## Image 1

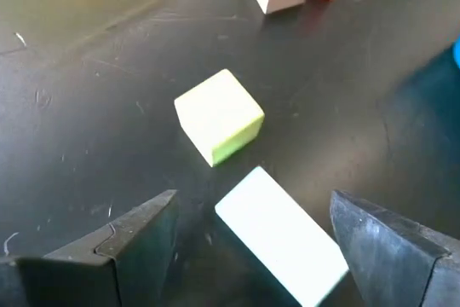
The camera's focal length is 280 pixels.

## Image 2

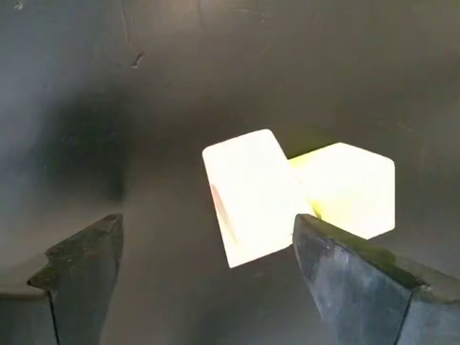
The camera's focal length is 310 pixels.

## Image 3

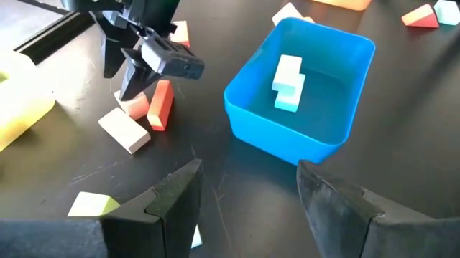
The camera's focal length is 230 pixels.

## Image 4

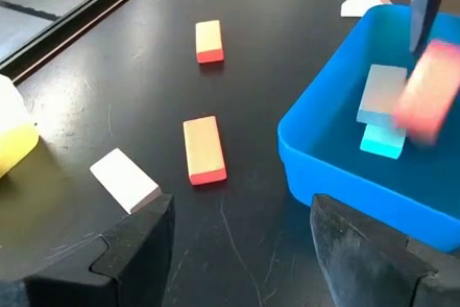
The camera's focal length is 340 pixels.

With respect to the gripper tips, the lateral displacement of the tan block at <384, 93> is 0.121 m to the right.
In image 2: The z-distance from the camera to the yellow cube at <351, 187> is 0.105 m.
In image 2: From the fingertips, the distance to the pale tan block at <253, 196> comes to 0.019 m.
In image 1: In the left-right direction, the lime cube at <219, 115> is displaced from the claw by 0.016 m to the left.
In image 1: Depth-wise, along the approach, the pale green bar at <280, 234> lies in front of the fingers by 0.008 m.
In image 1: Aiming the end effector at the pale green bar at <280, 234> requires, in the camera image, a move down.
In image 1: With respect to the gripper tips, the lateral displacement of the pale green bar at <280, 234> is 0.011 m to the right.
